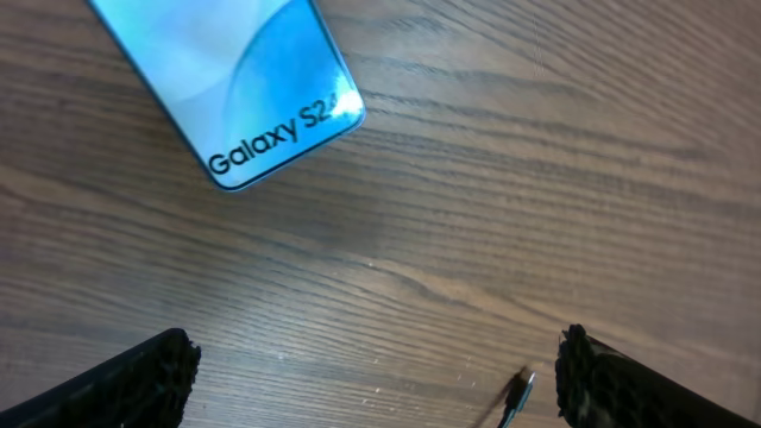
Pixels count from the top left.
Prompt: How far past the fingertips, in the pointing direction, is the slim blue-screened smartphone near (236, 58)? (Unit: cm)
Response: 9.4 cm

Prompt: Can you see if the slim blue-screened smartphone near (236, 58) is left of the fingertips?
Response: Yep

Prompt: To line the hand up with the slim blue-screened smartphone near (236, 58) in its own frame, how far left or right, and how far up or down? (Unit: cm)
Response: 5.7 cm left and 6.1 cm up

